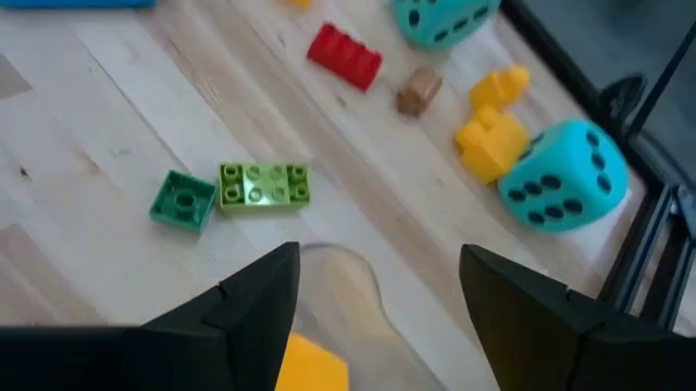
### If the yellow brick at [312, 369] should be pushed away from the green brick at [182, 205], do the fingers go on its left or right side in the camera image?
Left

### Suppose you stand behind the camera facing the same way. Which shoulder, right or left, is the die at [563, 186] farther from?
Left

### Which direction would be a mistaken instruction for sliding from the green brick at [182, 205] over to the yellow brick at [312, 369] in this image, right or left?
Left

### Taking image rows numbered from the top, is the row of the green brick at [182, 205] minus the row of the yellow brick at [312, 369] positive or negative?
Negative

